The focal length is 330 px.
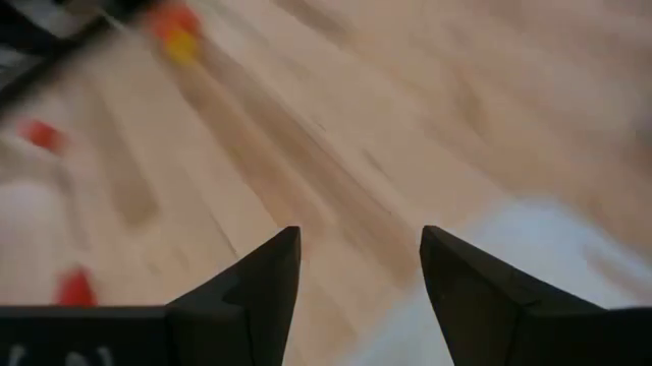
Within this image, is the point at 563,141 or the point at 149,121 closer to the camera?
the point at 563,141

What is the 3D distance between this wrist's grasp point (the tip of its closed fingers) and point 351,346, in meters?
0.16

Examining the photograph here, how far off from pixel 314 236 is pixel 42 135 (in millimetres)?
429

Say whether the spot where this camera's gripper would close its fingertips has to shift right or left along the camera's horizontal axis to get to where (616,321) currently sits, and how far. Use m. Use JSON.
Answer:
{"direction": "right", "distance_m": 0.025}

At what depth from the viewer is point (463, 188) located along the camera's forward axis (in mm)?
262

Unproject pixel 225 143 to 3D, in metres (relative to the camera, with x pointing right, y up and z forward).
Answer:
(-0.114, 0.045, 0.359)

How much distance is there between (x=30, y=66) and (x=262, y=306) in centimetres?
70.6

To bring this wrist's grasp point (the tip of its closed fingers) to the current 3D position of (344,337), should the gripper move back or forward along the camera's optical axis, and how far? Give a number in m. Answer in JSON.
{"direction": "forward", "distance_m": 0.130}

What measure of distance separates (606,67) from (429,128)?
0.494 ft

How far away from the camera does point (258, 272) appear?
0.07 meters

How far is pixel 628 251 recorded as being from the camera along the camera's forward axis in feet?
0.70

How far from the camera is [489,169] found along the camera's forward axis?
262 mm

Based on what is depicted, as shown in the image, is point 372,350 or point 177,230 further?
point 177,230

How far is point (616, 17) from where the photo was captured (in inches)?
11.37

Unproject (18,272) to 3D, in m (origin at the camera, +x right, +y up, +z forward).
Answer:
(-0.346, -0.098, 0.364)

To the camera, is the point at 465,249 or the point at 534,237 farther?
the point at 534,237

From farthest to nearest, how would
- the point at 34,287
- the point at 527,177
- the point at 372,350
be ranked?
the point at 34,287
the point at 527,177
the point at 372,350

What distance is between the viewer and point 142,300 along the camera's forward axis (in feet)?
0.99

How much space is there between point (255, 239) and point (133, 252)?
136 mm

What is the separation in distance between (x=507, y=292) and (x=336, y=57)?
349mm

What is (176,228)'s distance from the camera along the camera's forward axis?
328 millimetres

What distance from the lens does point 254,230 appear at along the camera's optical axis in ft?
0.99

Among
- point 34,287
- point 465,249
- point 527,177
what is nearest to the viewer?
point 465,249

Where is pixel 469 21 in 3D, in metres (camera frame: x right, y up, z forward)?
(0.143, 0.168, 0.336)

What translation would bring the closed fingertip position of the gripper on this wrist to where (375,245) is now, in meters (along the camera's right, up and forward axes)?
(0.026, -0.029, 0.153)

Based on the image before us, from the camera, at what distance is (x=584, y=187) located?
0.776 ft

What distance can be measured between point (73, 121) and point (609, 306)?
2.037ft
